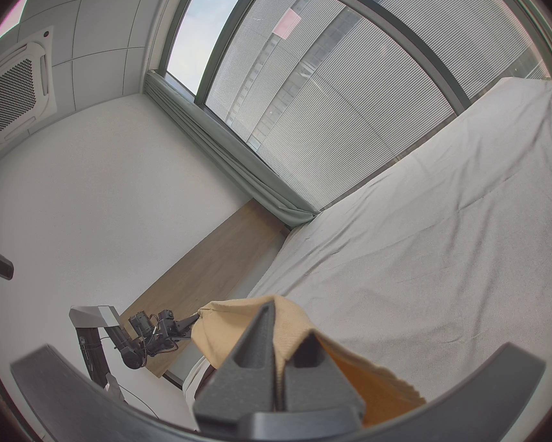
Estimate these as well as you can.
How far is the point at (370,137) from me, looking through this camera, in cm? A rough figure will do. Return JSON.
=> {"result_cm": 97}
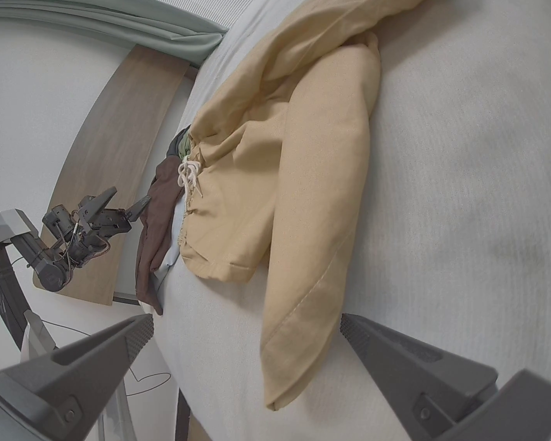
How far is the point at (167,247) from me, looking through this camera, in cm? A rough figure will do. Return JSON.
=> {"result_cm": 39}
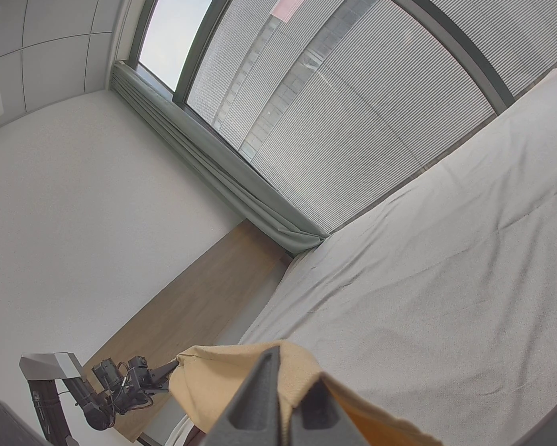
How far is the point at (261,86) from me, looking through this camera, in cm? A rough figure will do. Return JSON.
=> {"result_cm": 123}
